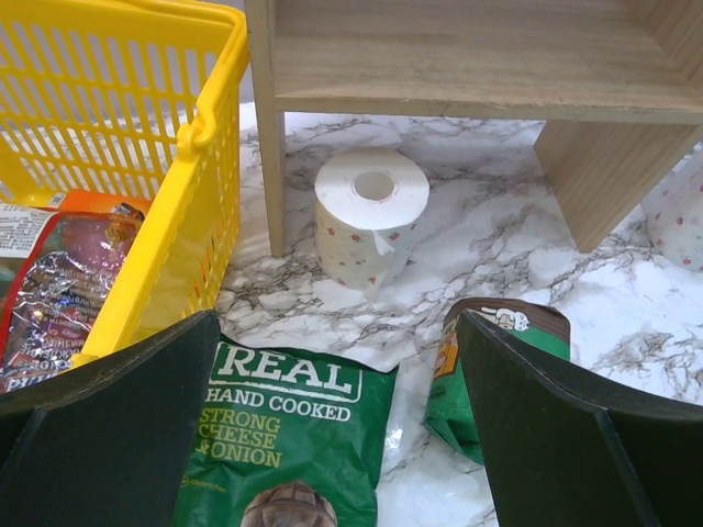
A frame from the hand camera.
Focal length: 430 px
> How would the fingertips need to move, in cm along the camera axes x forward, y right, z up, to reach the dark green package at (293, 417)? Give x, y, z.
[21.4, -4.5, -10.7]
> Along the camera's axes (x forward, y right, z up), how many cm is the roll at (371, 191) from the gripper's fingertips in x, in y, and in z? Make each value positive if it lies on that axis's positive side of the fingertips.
[27.8, 2.4, 9.5]
